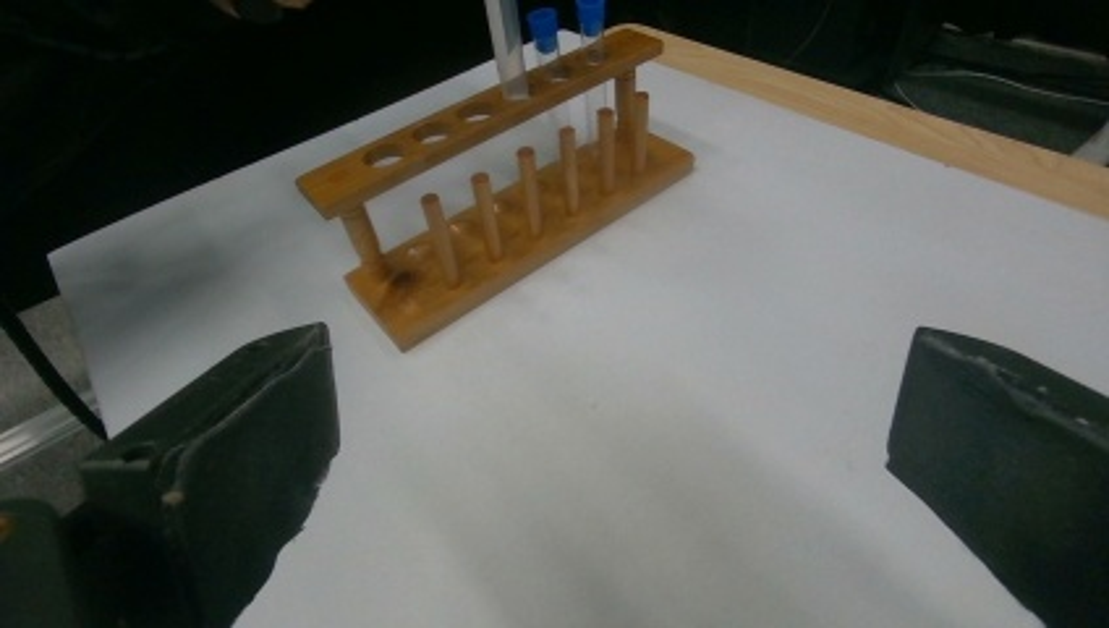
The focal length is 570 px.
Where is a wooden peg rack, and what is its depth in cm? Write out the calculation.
Position in the image: (422, 281)
Endpoints: (361, 259), (647, 116)
Span in pixels = sqrt((647 - 361)^2 + (259 - 116)^2) = 320 px
Physical span ≈ 19.9 cm
Distance = focal length * physical span / span in pixels = 570 * 19.9 / 320 = 35.4 cm
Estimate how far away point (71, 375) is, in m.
1.231
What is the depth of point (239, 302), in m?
0.357
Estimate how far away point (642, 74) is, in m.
0.518
